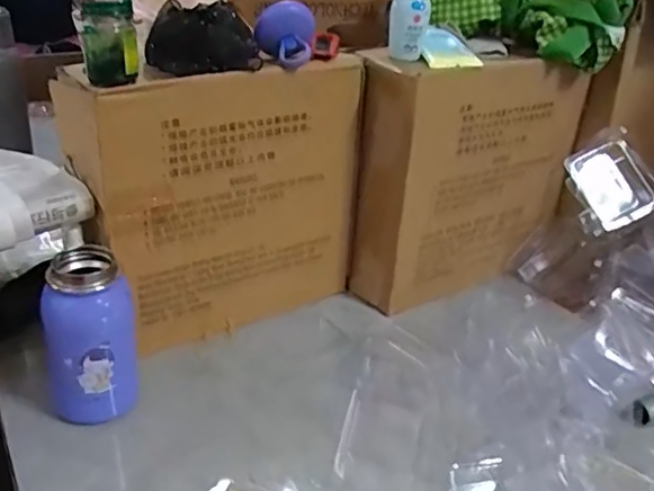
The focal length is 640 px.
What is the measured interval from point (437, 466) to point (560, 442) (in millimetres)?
110

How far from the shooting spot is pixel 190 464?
522 mm

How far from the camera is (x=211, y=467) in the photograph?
51.9cm

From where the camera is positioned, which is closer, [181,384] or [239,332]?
[181,384]

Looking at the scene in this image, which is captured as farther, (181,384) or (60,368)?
(181,384)

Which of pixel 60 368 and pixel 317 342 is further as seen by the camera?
pixel 317 342

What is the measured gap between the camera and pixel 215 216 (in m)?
0.63

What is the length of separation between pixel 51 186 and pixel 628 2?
62.0cm

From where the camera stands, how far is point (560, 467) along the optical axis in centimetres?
54.0

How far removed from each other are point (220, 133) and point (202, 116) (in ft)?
0.09

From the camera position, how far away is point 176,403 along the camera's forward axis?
580 millimetres

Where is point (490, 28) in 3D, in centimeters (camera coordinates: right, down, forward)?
(19.8, -26.5, 79.2)

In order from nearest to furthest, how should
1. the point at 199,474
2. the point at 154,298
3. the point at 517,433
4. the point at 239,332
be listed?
the point at 199,474 < the point at 517,433 < the point at 154,298 < the point at 239,332

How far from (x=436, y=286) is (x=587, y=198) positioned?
0.667ft

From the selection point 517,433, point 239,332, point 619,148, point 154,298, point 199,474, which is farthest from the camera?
point 619,148

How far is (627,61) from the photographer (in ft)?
2.47

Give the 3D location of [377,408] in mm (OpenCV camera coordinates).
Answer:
(44, 146, 587)

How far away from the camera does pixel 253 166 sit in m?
0.64

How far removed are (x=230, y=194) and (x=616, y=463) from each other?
0.41 metres

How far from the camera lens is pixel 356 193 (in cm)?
71.2

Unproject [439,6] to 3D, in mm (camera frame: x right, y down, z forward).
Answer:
(132, -282, 758)

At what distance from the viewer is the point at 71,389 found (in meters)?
0.53

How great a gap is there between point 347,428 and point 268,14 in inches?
15.38
